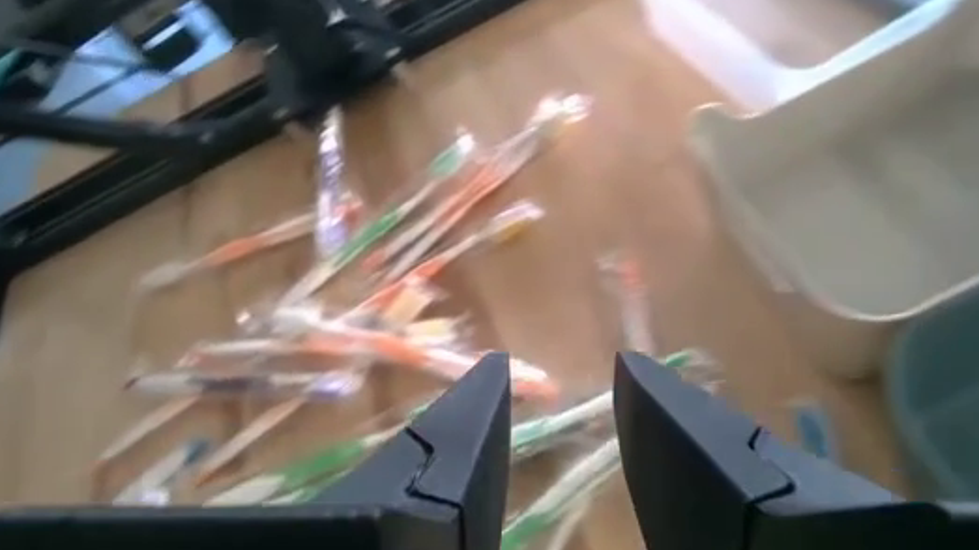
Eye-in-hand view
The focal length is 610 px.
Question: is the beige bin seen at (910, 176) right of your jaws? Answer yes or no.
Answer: yes

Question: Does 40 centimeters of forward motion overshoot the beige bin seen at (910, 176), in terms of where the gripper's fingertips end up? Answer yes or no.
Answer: yes

